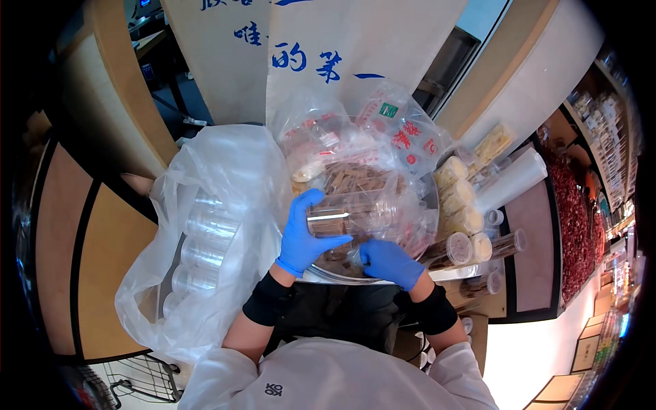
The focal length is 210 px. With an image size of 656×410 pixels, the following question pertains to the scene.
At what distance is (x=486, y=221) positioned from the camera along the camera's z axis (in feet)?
2.04

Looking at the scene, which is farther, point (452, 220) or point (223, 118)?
point (223, 118)

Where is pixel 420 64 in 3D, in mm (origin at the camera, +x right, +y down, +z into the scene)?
(274, -428, 500)

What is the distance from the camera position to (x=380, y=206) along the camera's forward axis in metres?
0.46

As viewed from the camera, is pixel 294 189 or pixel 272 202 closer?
pixel 272 202

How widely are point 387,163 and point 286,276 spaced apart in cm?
43.1

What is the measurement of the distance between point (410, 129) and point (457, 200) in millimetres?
223

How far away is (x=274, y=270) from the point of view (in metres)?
0.35

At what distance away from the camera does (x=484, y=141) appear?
1.622ft

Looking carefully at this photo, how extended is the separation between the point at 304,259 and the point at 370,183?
284 millimetres

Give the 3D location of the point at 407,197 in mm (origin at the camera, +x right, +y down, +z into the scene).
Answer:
(195, -15, 517)

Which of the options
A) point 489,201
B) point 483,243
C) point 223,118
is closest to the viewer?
point 483,243

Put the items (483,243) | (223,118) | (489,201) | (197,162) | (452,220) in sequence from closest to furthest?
(197,162) < (483,243) < (452,220) < (489,201) < (223,118)

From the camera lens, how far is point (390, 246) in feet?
1.33

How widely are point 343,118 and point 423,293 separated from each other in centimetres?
48.0

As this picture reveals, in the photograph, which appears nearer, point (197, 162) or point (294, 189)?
point (197, 162)

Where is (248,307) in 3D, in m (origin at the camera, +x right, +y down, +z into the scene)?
(-0.157, 0.195, 0.338)

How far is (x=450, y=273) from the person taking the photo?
52.4 cm

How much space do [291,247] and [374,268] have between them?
173mm

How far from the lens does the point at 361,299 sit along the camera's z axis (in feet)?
1.81

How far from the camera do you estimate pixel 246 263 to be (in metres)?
0.38

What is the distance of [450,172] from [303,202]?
1.352 feet

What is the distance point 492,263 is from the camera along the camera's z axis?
55.9cm
